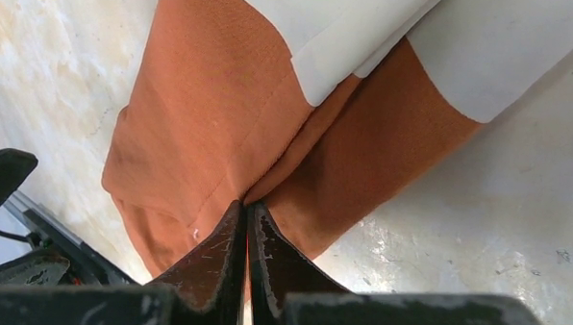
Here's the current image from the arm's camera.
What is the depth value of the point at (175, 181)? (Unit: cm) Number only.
17.7
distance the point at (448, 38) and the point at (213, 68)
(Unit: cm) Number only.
6.8
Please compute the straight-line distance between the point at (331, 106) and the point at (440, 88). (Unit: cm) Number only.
2.7
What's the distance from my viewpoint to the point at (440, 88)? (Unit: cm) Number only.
9.1
